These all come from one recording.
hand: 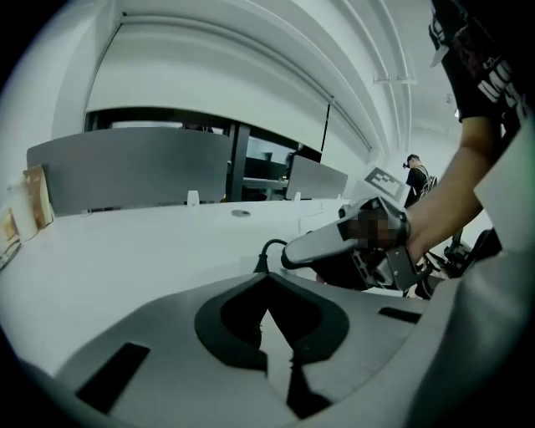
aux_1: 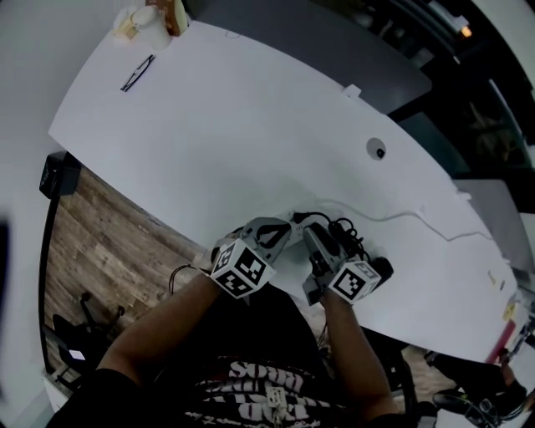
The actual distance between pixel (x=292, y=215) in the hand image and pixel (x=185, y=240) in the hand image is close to 38.9 centimetres.
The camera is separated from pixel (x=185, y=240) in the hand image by 24.7 centimetres.
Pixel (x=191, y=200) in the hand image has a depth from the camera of 40.3 centimetres.
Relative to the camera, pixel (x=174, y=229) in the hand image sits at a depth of 27.2 centimetres.
